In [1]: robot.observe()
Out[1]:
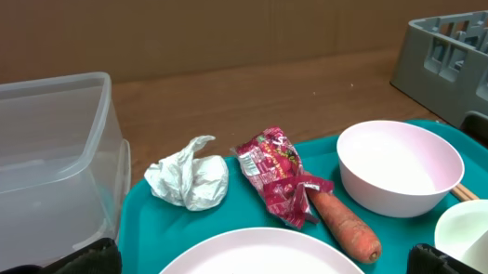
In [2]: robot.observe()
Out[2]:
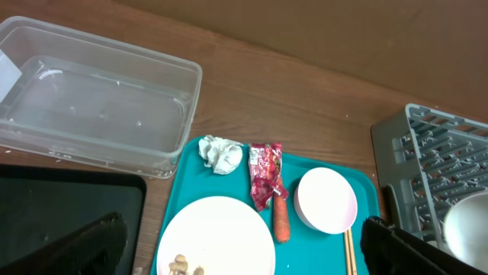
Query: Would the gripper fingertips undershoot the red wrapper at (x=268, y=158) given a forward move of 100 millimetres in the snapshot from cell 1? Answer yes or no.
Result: yes
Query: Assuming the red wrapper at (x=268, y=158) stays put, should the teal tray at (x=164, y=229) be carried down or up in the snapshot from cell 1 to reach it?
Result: up
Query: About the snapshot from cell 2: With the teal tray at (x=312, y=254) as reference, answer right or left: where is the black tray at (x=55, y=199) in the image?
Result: left
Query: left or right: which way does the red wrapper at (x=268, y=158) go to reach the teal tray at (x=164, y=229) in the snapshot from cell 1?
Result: left
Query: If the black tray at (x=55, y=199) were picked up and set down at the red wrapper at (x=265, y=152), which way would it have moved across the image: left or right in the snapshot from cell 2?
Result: right
